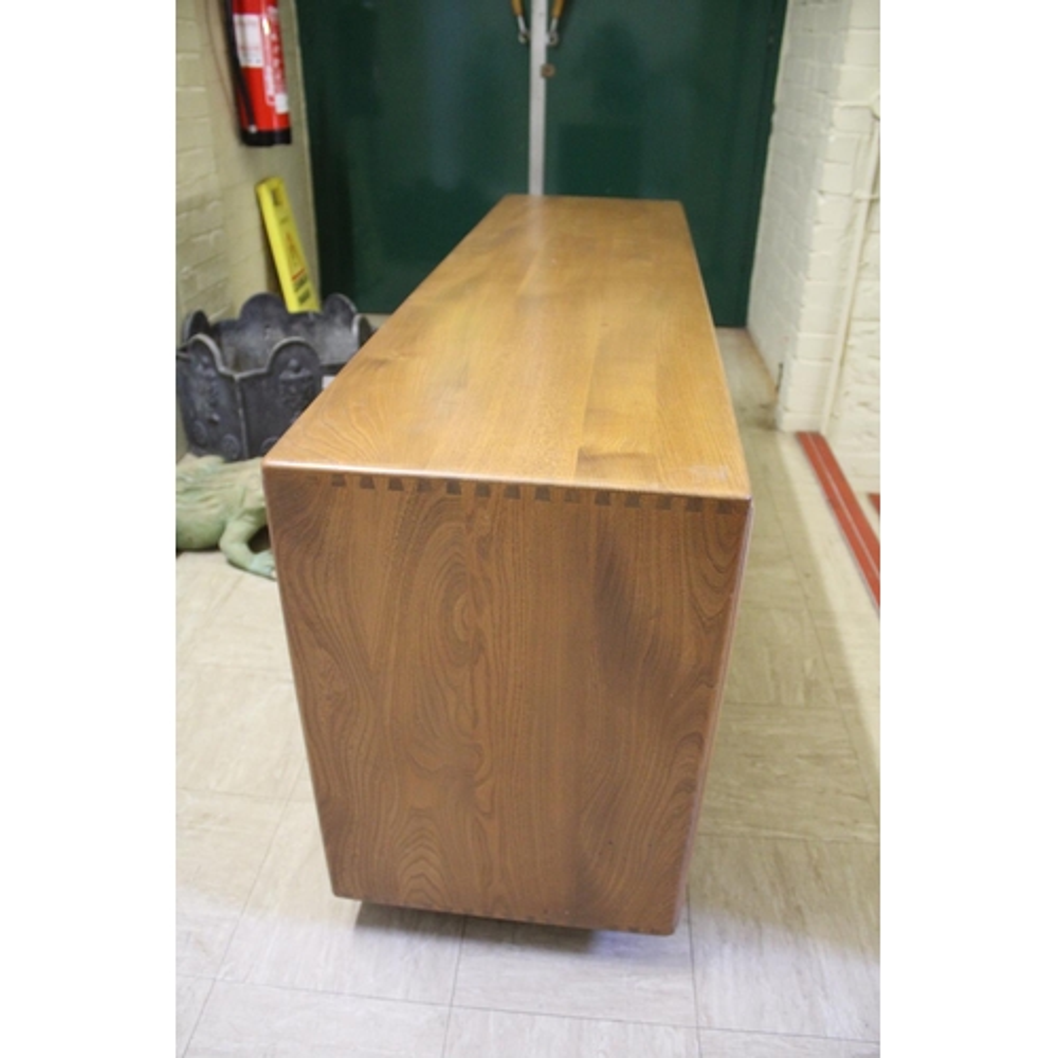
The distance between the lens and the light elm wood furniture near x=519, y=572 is 152.4 centimeters.
